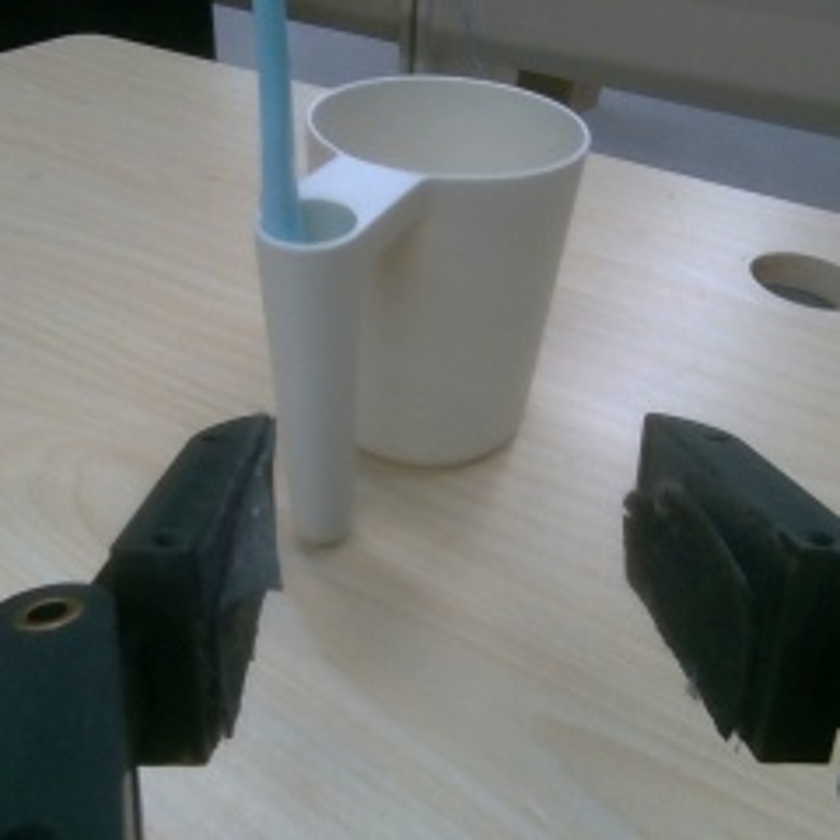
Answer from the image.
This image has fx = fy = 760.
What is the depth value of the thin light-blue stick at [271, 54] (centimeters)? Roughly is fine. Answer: about 14 centimeters
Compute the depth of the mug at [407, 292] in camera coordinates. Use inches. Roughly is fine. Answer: about 8 inches
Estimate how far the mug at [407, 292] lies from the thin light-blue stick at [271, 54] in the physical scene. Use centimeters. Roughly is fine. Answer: about 7 centimeters
